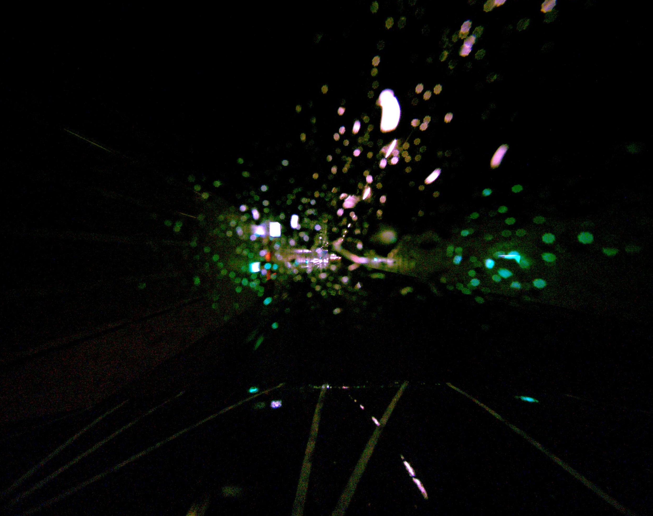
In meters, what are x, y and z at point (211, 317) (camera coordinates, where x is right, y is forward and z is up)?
(-2.48, 5.13, -1.29)

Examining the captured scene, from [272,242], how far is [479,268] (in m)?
9.03

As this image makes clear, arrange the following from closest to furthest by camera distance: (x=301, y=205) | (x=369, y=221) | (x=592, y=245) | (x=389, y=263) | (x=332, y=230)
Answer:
(x=592, y=245) → (x=301, y=205) → (x=369, y=221) → (x=389, y=263) → (x=332, y=230)

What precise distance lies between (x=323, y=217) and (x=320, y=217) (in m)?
0.26

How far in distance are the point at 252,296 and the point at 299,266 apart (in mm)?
14536

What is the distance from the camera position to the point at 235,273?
6.49 meters

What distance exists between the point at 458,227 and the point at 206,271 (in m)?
11.1

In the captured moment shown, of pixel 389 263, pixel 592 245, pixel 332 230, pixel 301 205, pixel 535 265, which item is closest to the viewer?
pixel 592 245

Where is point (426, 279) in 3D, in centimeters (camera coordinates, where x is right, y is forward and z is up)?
(644, 1548, -138)

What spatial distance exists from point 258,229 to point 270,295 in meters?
3.13

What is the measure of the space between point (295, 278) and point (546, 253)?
15.2 metres

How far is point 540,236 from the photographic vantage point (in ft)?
22.9

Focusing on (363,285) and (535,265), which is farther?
(363,285)

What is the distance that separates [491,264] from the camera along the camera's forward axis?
9.17m

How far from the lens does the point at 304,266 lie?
28.1m

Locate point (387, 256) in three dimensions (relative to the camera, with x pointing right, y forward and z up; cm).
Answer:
(661, 2610, 14)

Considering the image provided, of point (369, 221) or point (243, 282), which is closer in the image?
point (243, 282)

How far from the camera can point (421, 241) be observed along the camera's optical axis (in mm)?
16325

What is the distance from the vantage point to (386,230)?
2663 cm

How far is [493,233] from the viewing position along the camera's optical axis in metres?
9.03

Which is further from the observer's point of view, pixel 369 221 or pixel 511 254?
pixel 369 221

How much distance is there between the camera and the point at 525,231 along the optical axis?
24.8ft

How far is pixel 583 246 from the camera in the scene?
5811 millimetres
